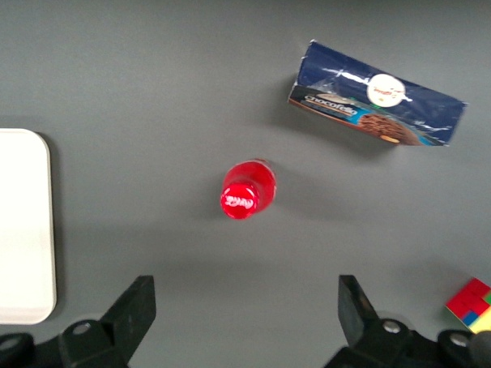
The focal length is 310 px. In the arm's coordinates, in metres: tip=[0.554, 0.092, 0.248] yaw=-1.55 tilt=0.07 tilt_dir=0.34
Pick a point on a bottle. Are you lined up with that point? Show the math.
Bottle: at (249, 183)
Going straight down, the gripper lands at: (261, 201)
Gap right in the picture ≈ -0.002 m
Gap up in the picture ≈ 0.041 m
Picture right, in the arm's axes = (cos(yaw), sin(yaw)) = (cos(-1.55), sin(-1.55)) = (0.021, -1.000)
Picture up, in the arm's axes = (-sin(yaw), cos(yaw)) = (1.000, 0.021)
Move = gap right × picture right + gap up × picture up = -0.002 × (0.021, -1.000) + 0.041 × (1.000, 0.021) = (0.041, 0.003) m
New position = tip + move = (0.554, 0.092) + (0.041, 0.003) = (0.595, 0.095) m
Distance to move = √(0.041² + 0.003²) = 0.041 m
Lined up (within 0.02 m)? 0.041 ≥ 0.02, so no
